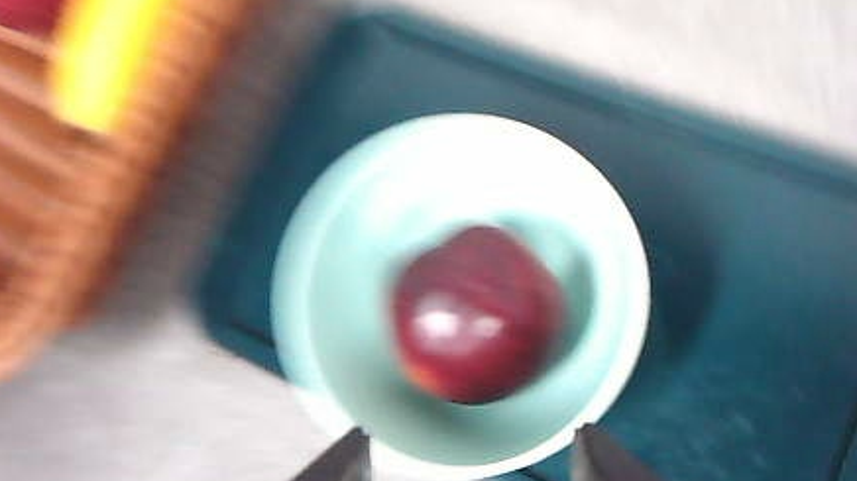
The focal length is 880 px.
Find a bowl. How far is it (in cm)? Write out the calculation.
Position in the image: (339, 232)
Opposite edges: (460, 114), (460, 480)
Apparent size = 480 − 114 = 366 px
True size ≈ 12.2 cm
Distance from the camera = focal length × true size / apparent size = 880 × 12.2 / 366 = 29.3 cm
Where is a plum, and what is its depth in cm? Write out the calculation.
Position in the image: (476, 315)
Opposite edges: (399, 365), (548, 273)
Apparent size = √((548 − 399)² + (365 − 273)²) = 175 px
True size ≈ 5.9 cm
Distance from the camera = focal length × true size / apparent size = 880 × 5.9 / 175 = 29.7 cm
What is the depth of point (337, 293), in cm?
31.8
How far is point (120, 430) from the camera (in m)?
0.369
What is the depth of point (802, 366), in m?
0.315
